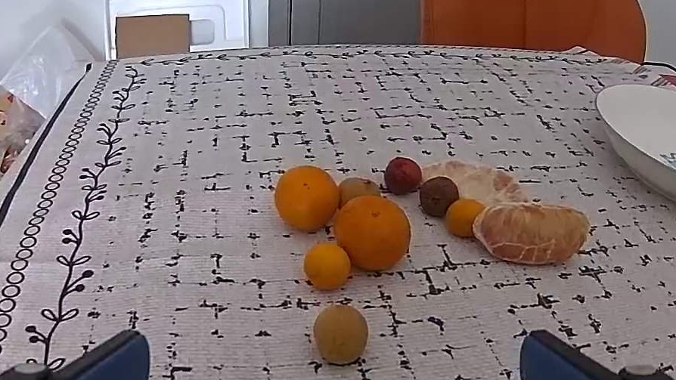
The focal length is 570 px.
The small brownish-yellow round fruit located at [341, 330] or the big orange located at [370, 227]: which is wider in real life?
The big orange.
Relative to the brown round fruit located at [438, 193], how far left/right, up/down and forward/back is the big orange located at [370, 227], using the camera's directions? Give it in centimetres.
Left: 4.6 centimetres / down: 1.9 centimetres / back: 5.4 centimetres.
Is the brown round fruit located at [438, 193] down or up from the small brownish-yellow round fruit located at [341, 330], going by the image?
Up.
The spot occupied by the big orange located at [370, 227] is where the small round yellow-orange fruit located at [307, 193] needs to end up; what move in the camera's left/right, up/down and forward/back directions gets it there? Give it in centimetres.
Right: 3.6 centimetres / down: 1.9 centimetres / back: 2.7 centimetres.
